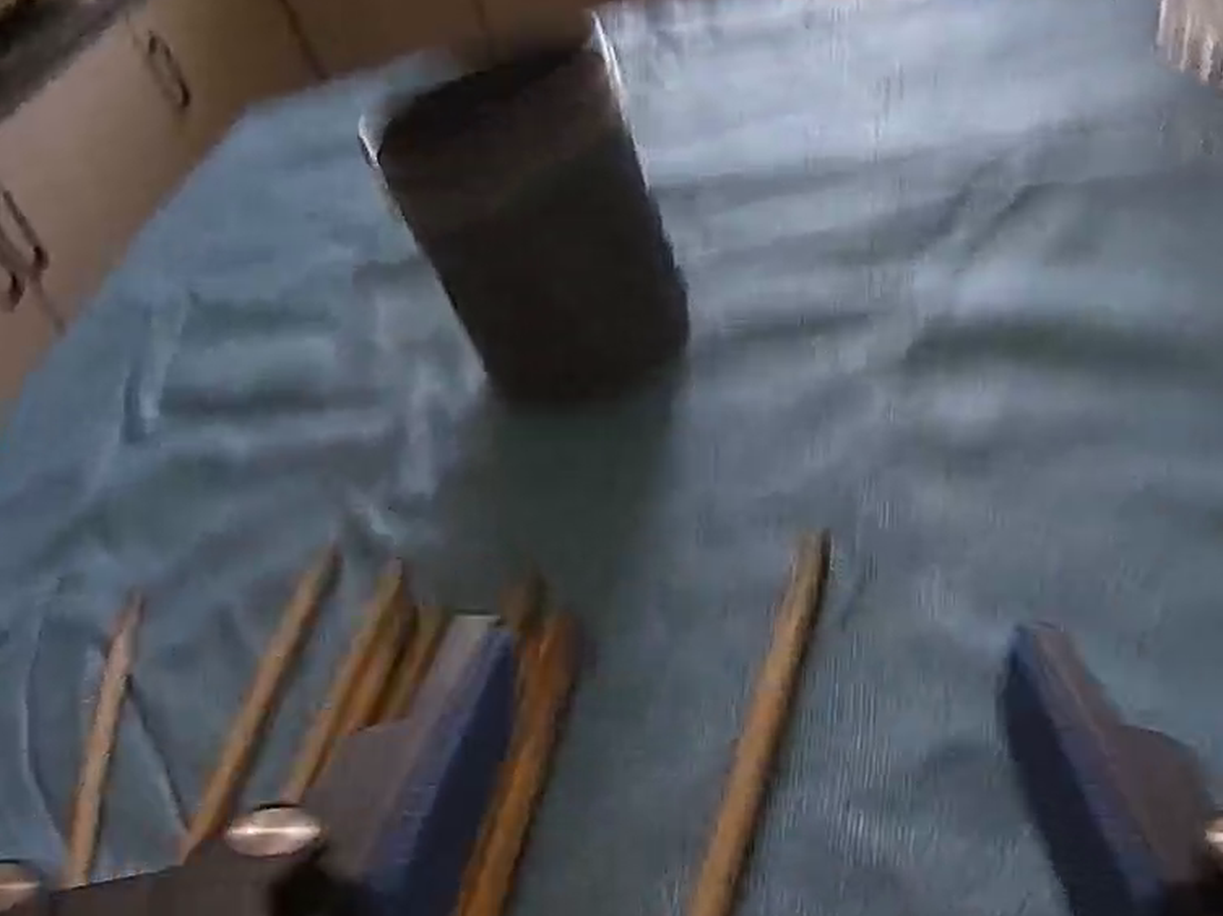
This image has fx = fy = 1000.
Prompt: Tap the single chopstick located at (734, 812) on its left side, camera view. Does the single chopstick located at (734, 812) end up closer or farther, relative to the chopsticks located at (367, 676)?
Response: farther

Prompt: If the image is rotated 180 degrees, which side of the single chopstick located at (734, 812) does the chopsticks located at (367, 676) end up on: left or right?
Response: right

